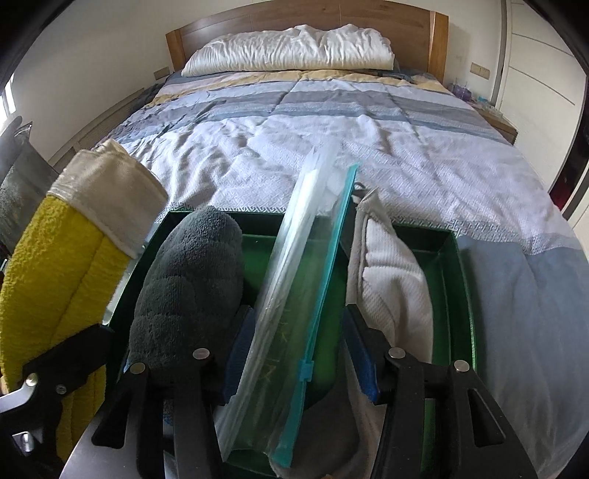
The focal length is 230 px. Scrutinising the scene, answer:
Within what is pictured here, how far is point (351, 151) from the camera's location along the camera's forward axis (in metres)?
0.301

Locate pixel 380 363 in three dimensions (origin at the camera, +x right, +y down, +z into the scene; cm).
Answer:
(3.0, 4.0, 7.3)

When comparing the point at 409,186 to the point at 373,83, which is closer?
the point at 409,186

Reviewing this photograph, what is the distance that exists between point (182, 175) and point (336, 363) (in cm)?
33.3

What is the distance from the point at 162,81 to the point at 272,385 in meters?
2.118

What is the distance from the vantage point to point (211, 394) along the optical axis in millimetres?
63

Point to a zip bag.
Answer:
[306,265]

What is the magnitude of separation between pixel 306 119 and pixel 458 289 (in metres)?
0.406

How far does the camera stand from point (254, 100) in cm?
55.4

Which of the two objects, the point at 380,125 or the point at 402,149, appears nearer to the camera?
the point at 402,149

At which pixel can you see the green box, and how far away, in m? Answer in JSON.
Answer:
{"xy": [464, 295], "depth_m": 0.143}

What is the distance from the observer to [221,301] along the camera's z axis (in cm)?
14.9

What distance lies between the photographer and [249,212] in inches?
8.37

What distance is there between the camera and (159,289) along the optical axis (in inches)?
5.20

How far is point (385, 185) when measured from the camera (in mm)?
257

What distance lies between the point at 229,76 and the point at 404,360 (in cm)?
124.2

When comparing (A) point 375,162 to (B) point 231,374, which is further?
(A) point 375,162

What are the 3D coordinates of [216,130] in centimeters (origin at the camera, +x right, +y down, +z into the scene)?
(-17.2, -26.2, 41.7)

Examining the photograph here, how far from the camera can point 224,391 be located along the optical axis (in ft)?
0.213
